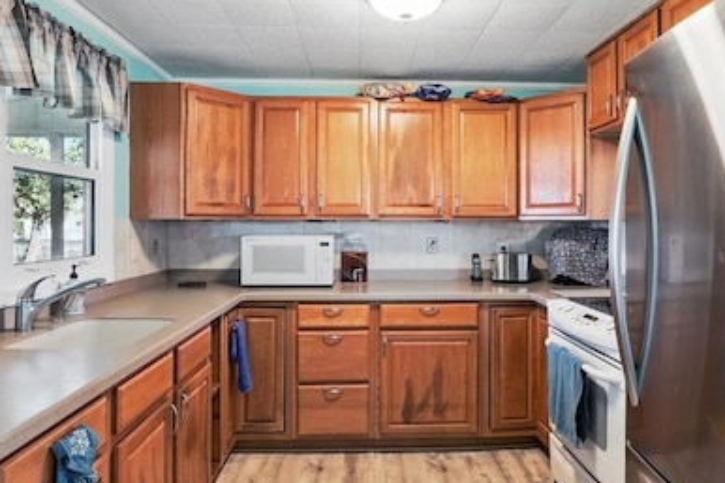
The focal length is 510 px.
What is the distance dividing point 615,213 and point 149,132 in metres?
2.53

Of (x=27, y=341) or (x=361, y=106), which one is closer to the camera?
(x=27, y=341)

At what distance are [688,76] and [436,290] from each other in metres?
2.08

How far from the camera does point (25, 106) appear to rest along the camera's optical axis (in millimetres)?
2124

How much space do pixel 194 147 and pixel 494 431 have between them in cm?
236

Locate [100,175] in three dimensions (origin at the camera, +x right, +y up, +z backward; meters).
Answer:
(-1.37, 0.35, -2.71)

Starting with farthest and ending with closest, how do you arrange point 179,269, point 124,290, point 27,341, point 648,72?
1. point 179,269
2. point 124,290
3. point 27,341
4. point 648,72

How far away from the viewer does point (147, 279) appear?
3.16 meters

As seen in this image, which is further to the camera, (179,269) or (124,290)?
(179,269)

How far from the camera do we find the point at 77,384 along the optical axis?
1288 mm

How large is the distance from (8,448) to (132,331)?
1160mm

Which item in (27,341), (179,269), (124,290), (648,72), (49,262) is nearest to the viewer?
(648,72)

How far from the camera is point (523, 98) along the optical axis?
3.49 m

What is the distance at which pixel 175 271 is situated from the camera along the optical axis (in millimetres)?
3458

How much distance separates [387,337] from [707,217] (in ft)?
6.78

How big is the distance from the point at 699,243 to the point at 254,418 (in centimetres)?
249

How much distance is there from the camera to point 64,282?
2.32 m

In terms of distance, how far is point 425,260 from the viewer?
3.55 metres

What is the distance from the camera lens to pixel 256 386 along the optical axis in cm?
291

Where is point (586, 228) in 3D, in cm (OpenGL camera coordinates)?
(148, 9, -333)

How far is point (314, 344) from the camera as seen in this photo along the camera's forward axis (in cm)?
290

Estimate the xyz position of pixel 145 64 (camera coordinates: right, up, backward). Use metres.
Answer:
(-1.31, 1.07, -3.09)

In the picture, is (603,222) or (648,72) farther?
(603,222)
